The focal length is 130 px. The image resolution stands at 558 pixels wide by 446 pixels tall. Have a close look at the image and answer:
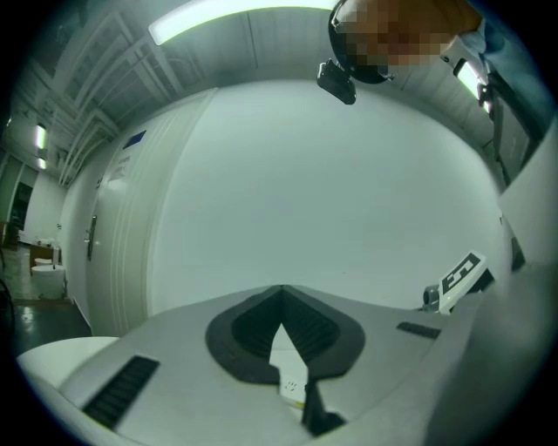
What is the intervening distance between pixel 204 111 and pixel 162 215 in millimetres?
611

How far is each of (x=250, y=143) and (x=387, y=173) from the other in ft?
1.791

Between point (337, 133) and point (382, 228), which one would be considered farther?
point (337, 133)

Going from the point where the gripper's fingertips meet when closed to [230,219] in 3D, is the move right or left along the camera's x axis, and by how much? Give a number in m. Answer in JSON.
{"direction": "left", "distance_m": 0.162}

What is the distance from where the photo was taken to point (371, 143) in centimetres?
44.5

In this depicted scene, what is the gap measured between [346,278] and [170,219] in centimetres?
62.3

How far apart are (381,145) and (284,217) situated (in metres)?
0.542

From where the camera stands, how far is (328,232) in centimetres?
37.1

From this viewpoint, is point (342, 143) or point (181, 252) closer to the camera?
point (181, 252)

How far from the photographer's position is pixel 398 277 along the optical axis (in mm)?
323

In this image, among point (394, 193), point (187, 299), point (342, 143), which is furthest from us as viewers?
point (342, 143)

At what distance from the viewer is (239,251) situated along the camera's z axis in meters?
0.371

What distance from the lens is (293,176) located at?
41.8cm

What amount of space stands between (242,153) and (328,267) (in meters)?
0.486

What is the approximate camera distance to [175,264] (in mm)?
367

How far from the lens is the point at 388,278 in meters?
0.326

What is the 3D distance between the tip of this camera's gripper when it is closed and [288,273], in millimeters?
258

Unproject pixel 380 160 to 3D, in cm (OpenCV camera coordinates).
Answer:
(40.1, -24.7, 42.3)

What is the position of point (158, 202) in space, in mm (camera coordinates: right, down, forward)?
(-494, -80, 418)

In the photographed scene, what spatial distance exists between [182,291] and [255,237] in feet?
1.029

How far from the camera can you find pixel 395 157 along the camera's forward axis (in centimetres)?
42.7

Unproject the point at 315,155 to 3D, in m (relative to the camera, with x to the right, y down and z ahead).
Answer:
(0.125, -0.241, 0.435)

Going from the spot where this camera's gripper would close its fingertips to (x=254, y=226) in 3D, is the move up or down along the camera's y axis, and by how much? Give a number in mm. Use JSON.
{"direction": "up", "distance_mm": 40}

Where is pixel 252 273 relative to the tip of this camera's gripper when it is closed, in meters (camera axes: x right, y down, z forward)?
(-0.087, 0.094, 0.245)

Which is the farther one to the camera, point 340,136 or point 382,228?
point 340,136

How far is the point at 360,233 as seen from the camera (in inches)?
14.35

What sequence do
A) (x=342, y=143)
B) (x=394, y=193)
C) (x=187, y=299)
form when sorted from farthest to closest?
1. (x=342, y=143)
2. (x=394, y=193)
3. (x=187, y=299)
